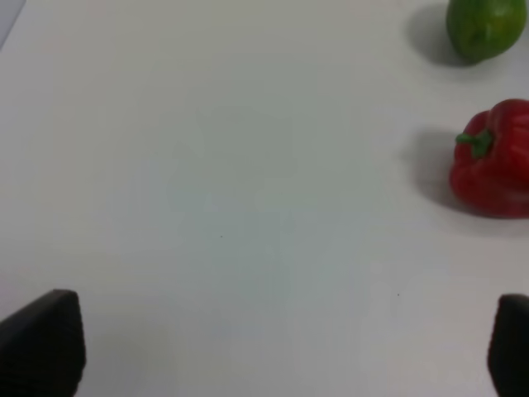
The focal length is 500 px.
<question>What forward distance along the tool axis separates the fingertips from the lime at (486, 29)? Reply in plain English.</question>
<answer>Roughly 33.7 centimeters ahead of the tips.</answer>
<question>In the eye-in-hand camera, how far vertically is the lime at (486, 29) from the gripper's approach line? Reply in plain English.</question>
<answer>Around 4.3 centimeters up, I think.</answer>
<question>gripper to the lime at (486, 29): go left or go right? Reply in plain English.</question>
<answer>Confirmed: right.</answer>
